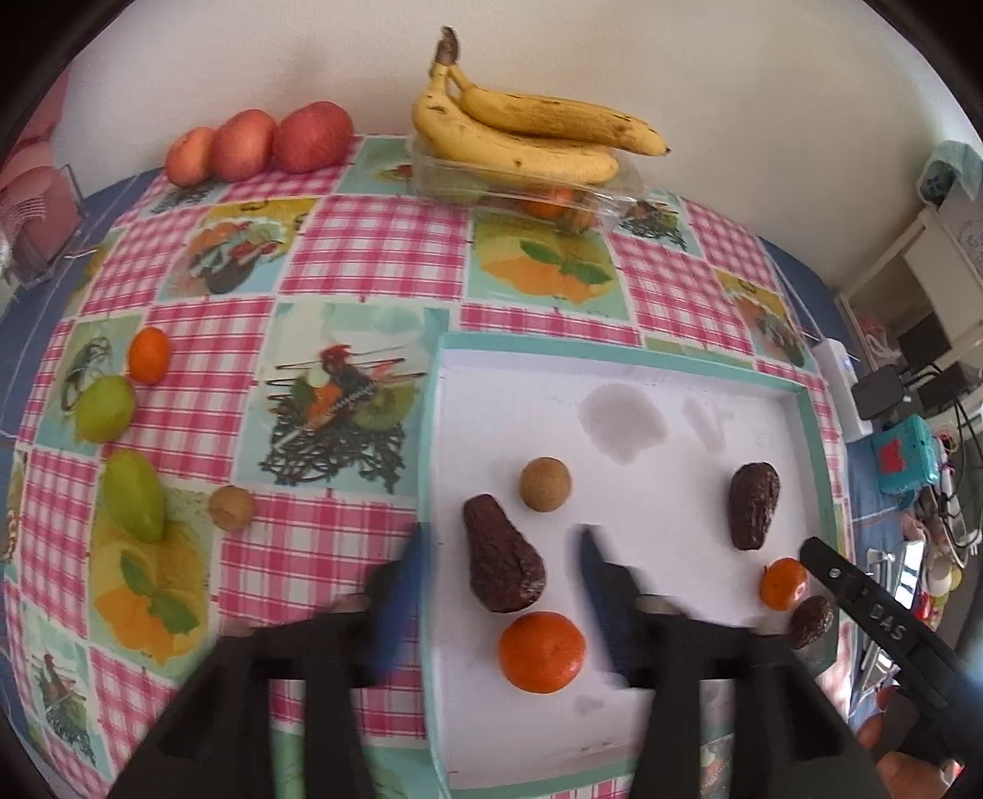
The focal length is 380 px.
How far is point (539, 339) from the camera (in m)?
0.19
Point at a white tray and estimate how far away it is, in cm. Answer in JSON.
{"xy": [503, 403], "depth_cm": 20.4}
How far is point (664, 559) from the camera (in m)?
0.19
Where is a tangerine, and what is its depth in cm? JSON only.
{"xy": [540, 650], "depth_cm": 13.6}
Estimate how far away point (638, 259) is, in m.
0.28
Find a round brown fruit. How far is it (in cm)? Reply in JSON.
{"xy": [544, 481], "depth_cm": 17.3}
